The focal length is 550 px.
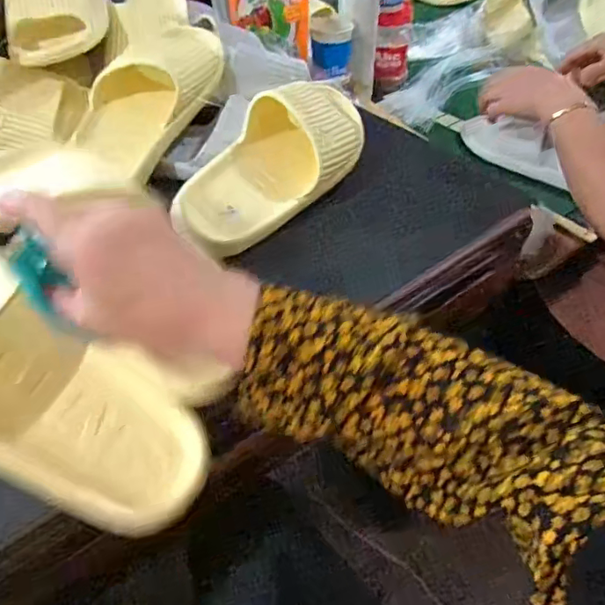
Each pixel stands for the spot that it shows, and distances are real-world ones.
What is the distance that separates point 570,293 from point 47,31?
31.00 inches

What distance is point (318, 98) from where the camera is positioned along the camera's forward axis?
0.577 m

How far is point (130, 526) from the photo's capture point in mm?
320

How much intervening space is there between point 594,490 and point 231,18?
35.69 inches

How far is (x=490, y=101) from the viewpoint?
79.5 centimetres

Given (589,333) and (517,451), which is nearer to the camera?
(517,451)

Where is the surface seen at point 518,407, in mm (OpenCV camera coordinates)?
(113, 55, 288)

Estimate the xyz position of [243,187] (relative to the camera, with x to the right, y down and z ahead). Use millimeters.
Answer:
(-58, -112, 536)

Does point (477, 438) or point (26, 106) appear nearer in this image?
point (477, 438)

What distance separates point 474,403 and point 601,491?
71mm

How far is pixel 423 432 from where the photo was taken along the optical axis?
0.301 meters

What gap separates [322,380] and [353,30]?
78.2 cm

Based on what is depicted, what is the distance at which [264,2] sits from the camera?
852 mm

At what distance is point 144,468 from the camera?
334 mm

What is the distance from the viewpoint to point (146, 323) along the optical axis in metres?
0.318

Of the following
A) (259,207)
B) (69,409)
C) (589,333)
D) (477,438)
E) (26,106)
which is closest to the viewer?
(477,438)

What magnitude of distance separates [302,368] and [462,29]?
116.5 centimetres

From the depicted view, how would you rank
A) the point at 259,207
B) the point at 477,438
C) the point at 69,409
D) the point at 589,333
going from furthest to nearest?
the point at 589,333 → the point at 259,207 → the point at 69,409 → the point at 477,438

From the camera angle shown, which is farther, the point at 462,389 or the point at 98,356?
the point at 98,356

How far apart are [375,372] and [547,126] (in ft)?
1.884

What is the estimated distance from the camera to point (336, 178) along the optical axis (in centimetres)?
56.5

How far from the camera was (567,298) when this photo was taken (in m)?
0.859

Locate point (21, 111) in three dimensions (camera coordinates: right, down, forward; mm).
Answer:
(-298, -203, 584)
